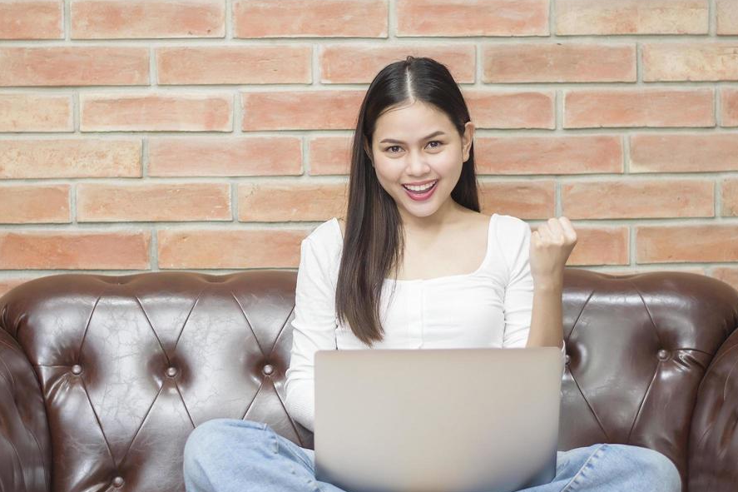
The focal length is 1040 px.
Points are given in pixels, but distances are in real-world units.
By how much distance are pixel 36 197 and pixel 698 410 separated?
137cm

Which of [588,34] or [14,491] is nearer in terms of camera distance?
[14,491]

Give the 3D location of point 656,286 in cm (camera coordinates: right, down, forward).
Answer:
(54, 8, 196)

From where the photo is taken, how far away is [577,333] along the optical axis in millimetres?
1942

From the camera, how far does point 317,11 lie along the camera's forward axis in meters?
2.16

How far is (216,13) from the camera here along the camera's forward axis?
7.08ft

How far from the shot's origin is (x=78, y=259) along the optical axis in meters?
2.17

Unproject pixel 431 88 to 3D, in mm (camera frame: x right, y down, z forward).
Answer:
(110, -276, 1853)

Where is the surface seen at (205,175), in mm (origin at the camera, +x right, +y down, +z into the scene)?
(-338, -146, 2174)

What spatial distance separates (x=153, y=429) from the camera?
1888mm

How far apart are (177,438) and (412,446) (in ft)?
2.17

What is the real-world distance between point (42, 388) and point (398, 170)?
0.76m

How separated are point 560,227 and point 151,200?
904 mm

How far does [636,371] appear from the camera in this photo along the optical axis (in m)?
1.91

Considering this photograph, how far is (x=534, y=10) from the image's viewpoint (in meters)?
2.17

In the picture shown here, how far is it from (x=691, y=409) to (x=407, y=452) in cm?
72

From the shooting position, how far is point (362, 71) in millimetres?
2164

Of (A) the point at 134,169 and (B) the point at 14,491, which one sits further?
(A) the point at 134,169

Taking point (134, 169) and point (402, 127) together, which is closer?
point (402, 127)

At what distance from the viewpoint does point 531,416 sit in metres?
1.38

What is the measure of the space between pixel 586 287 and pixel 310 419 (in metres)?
0.59
